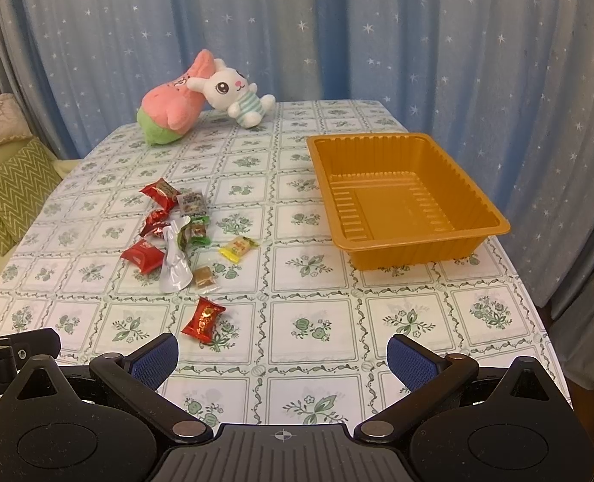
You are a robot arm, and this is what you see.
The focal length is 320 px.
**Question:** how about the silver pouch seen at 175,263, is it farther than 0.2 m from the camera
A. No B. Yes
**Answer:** B.

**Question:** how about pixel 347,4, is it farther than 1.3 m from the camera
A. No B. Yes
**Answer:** A.

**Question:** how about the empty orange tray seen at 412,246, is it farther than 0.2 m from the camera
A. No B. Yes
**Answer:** B.

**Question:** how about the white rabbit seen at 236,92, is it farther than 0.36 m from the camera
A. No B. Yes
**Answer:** B.

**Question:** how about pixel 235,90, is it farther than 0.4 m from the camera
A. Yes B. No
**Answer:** A.

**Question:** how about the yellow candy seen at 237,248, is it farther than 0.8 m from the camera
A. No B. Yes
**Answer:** A.

